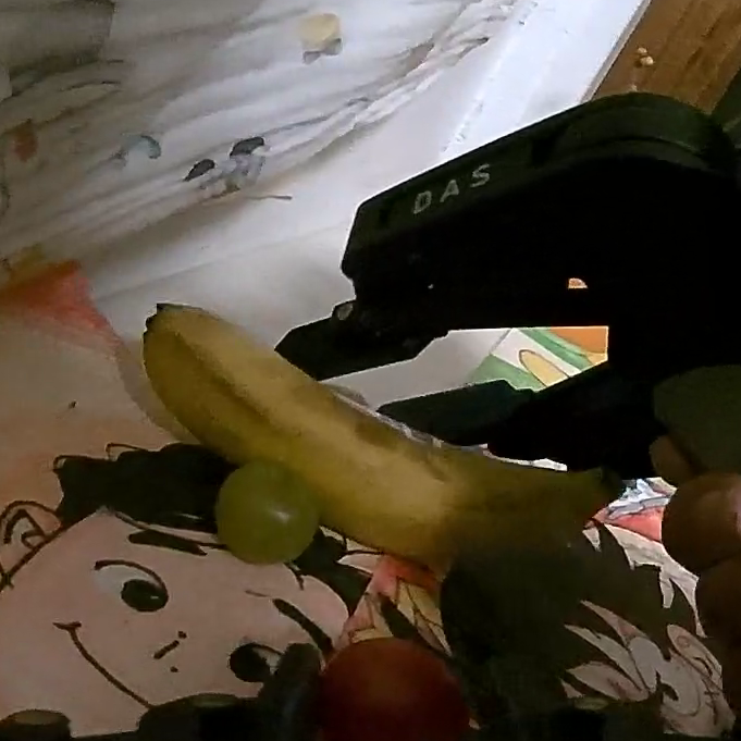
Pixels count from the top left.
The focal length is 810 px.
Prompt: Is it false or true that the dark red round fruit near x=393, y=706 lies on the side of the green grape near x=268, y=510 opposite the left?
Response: true

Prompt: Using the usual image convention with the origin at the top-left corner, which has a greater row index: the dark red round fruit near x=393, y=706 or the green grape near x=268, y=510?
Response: the dark red round fruit

